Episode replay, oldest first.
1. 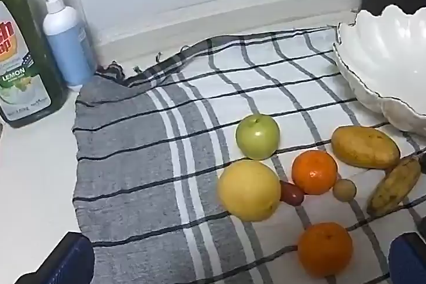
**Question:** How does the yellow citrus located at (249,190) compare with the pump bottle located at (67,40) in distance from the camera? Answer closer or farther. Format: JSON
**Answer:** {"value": "closer"}

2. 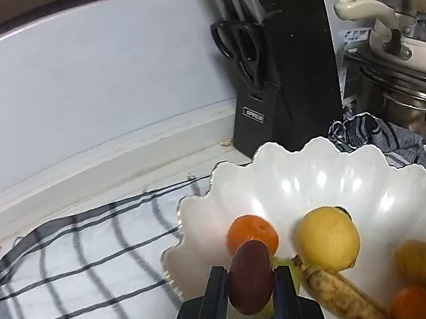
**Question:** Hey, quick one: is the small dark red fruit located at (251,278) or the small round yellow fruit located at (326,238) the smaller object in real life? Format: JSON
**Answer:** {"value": "small dark red fruit"}

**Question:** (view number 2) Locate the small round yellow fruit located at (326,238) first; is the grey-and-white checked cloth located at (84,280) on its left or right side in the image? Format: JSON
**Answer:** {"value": "left"}

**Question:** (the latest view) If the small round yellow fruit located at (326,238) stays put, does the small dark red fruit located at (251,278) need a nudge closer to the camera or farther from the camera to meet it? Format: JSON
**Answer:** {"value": "farther"}

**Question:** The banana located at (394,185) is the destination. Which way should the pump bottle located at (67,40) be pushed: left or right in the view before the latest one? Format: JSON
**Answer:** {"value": "right"}

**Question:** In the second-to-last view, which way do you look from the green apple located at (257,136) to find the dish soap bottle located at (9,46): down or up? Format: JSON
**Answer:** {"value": "up"}

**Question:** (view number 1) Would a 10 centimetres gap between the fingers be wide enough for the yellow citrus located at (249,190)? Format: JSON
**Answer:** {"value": true}

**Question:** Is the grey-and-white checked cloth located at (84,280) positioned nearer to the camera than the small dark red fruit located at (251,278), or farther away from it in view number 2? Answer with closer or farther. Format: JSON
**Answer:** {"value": "farther"}

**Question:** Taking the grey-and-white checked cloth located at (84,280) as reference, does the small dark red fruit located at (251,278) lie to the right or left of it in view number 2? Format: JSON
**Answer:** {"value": "right"}

